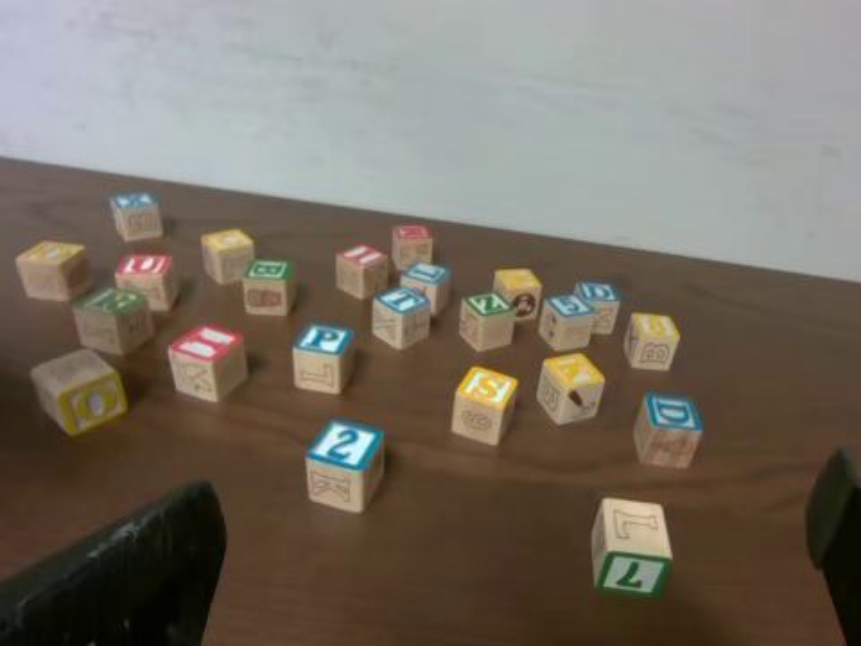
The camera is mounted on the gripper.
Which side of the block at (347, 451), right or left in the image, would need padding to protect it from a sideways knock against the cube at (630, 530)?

right

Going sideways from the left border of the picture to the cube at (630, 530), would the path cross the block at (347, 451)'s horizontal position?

yes

